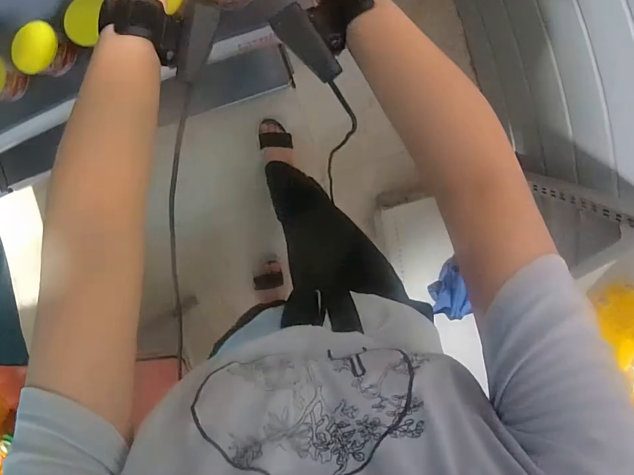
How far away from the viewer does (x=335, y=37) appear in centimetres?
29.4

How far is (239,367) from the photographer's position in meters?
0.276

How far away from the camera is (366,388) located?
0.777 ft

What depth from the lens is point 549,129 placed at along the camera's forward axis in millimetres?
934

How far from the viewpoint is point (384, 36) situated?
27.2 centimetres

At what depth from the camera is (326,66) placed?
0.310 m

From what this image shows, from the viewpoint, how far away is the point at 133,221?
249mm
